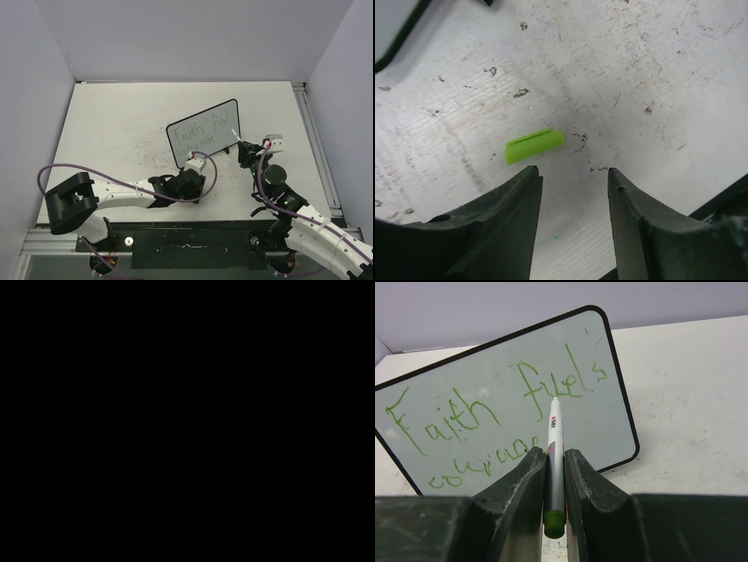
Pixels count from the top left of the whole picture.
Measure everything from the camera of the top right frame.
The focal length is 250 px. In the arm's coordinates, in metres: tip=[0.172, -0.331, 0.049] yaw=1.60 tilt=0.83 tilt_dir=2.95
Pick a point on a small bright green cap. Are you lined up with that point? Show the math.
Small bright green cap: at (536, 144)
Where the gripper would land if it went straight down: (563, 162)
Error right in the picture ≈ -0.020 m
Error up in the picture ≈ 0.013 m
Picture right, in the arm's axes = (cos(yaw), sin(yaw)) = (cos(1.60), sin(1.60)) = (-0.029, 1.000)
Picture up, in the arm's axes = (-sin(yaw), cos(yaw)) = (-1.000, -0.029)
Move = error right × picture right + error up × picture up = -0.020 × (-0.029, 1.000) + 0.013 × (-1.000, -0.029) = (-0.012, -0.020) m
Goal = tip + move = (0.172, -0.331) + (-0.012, -0.020) = (0.160, -0.351) m
Length of the move = √((-0.012)² + (-0.020)²) = 0.023 m
Lined up (within 0.02 m)? 0.023 ≥ 0.02, so no
